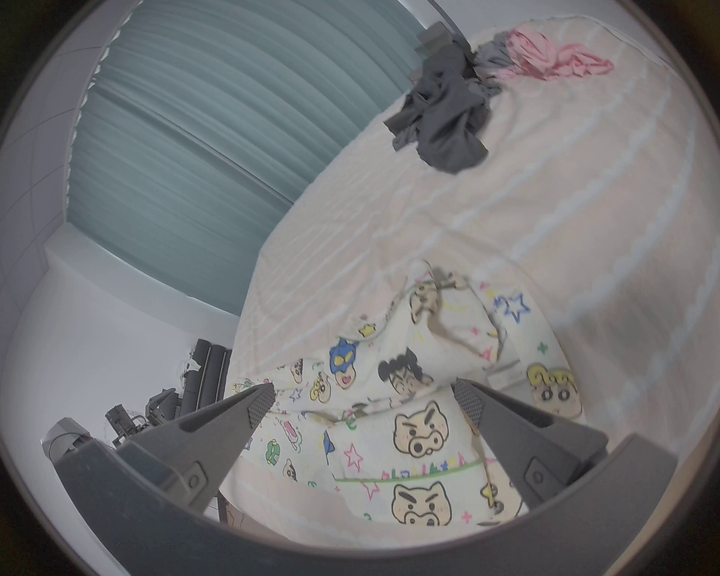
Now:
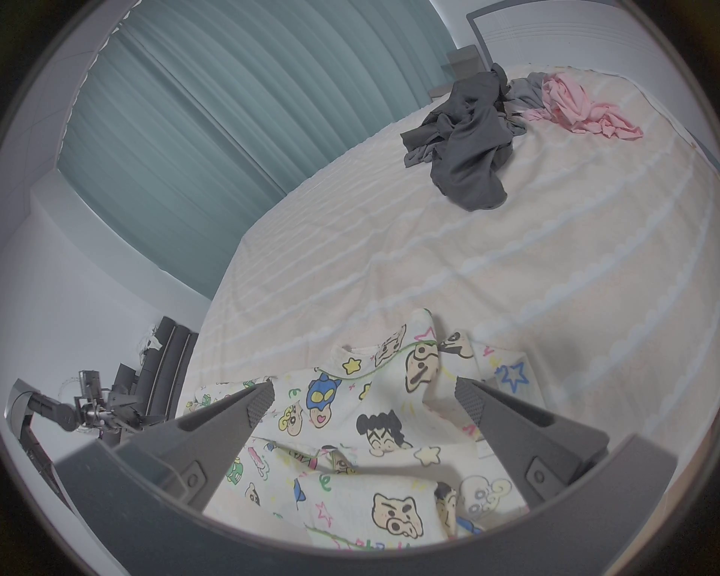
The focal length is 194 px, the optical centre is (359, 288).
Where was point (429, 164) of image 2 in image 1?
[415, 143]
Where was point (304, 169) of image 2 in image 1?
[305, 176]
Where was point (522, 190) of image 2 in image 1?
[501, 143]
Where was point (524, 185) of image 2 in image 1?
[503, 138]
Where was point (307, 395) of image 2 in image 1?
[329, 361]
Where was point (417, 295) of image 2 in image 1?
[417, 256]
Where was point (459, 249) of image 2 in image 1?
[449, 209]
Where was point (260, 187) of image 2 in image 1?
[267, 201]
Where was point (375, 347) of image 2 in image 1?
[386, 309]
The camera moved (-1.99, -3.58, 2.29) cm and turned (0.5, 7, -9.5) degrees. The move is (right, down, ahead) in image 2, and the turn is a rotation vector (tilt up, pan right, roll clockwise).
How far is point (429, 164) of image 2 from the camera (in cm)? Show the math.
Same point in image 1: (415, 143)
Lens distortion: too large to triangulate
Depth ≈ 39.0 cm
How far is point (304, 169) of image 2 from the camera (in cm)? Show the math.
Same point in image 1: (305, 176)
Lens distortion: too large to triangulate
Depth ≈ 127.5 cm
